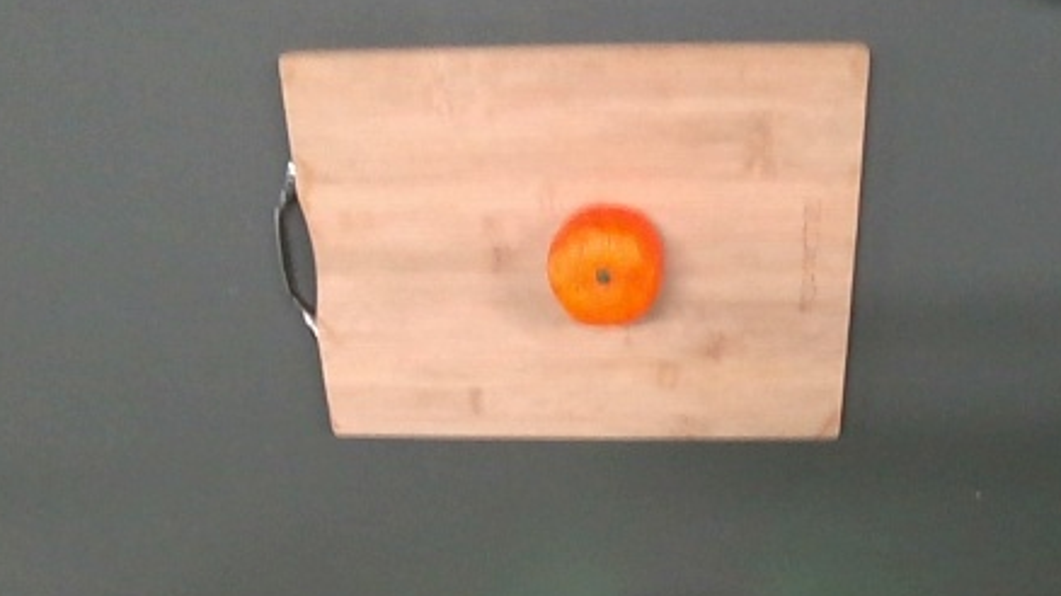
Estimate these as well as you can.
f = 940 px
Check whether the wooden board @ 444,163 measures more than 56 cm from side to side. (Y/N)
N
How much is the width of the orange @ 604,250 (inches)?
roughly 2.5 in
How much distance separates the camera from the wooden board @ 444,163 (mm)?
Around 547 mm.
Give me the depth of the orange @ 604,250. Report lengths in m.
Roughly 0.508 m from the viewpoint.
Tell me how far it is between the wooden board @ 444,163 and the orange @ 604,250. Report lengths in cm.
Best guess: 11.6 cm.
